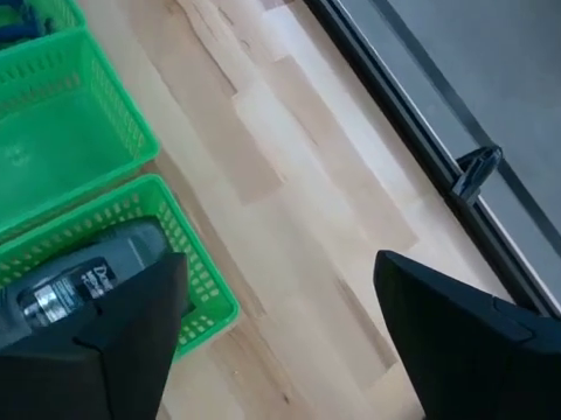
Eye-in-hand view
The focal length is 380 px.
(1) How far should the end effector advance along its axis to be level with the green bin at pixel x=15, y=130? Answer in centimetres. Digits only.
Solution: 20.0
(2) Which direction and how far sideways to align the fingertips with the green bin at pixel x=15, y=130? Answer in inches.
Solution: left: 7.7
